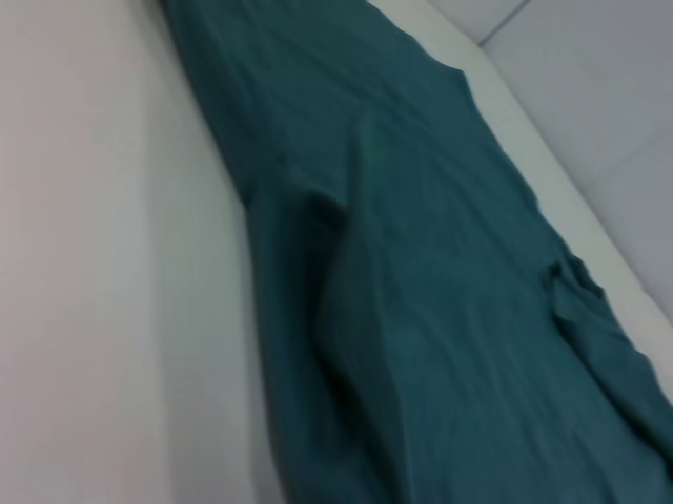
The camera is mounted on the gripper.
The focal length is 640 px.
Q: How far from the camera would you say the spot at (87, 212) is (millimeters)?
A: Somewhere near 232 mm.
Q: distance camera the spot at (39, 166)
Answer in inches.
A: 9.0 in, roughly.
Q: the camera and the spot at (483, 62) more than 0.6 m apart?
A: Yep.
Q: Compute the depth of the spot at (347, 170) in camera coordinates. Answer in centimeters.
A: That's 41.5 cm.
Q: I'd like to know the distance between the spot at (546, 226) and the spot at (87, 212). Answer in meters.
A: Estimated: 0.569 m.
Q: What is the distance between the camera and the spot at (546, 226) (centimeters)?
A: I'd say 70.0 cm.
